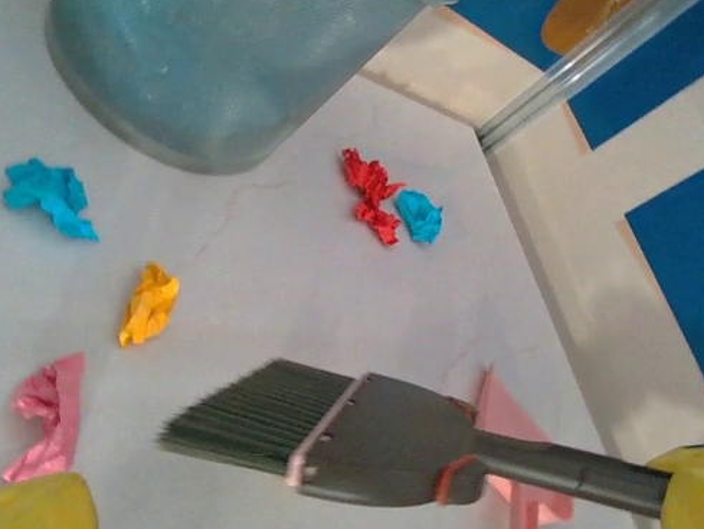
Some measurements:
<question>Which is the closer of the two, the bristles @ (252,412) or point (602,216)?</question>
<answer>bristles @ (252,412)</answer>
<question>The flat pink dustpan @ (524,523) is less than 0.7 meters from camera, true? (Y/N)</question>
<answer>Y</answer>
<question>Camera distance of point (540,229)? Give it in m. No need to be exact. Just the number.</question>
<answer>0.88</answer>
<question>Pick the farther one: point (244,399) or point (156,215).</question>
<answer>point (156,215)</answer>
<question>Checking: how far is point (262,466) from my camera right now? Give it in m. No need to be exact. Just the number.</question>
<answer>0.20</answer>
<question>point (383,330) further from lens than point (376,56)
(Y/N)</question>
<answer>N</answer>
